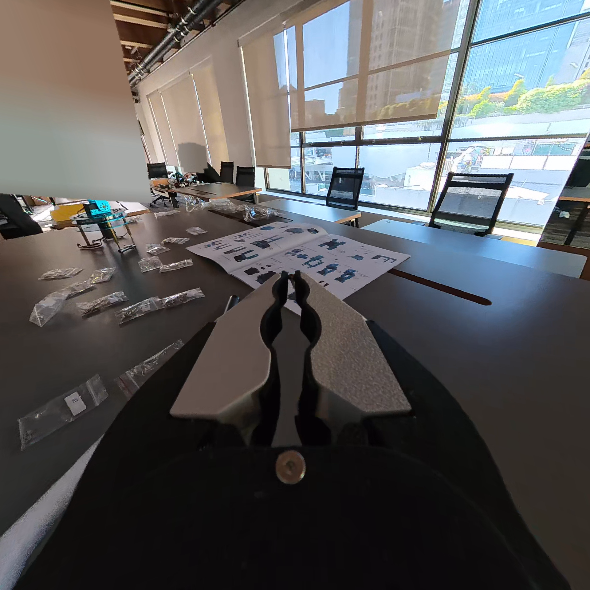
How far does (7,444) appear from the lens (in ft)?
0.68

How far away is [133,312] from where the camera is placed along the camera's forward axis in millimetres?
361

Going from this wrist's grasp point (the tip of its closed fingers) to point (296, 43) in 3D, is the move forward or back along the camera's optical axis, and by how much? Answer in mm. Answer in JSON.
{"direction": "forward", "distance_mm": 3557}

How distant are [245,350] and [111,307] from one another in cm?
39.8

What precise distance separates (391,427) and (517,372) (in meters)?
0.27

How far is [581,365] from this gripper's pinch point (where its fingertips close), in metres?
0.31

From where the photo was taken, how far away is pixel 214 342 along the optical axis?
0.282 feet

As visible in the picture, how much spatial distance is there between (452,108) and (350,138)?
140.0 centimetres

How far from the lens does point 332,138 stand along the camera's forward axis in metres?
3.95

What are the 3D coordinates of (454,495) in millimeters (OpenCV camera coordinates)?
(30, 37, 46)

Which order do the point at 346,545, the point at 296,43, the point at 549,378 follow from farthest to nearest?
the point at 296,43
the point at 549,378
the point at 346,545

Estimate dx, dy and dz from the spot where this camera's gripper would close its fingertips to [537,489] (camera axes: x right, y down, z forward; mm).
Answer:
(160, 140, 9)

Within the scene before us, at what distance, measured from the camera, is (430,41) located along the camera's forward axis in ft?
8.63

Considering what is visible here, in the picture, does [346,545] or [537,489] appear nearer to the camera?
[346,545]

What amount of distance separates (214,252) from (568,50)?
3427mm

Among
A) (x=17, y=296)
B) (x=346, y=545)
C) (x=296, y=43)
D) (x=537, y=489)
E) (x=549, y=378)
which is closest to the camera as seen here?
(x=346, y=545)

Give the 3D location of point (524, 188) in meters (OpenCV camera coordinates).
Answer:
(2.355, -1.094, 2.544)

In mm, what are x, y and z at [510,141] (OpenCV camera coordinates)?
(2170, -1546, 2489)

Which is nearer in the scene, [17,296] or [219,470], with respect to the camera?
[219,470]

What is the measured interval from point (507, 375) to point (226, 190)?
359.2 cm

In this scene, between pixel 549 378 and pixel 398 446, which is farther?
pixel 549 378

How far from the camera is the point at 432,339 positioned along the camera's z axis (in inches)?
11.24

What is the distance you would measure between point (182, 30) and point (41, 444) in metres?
6.32

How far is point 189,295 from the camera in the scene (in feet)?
1.28

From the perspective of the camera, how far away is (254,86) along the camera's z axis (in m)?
4.50

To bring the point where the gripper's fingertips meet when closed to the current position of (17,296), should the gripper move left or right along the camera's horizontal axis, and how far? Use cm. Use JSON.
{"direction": "left", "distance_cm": 47.7}

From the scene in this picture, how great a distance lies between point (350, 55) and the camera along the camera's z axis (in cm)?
325.6
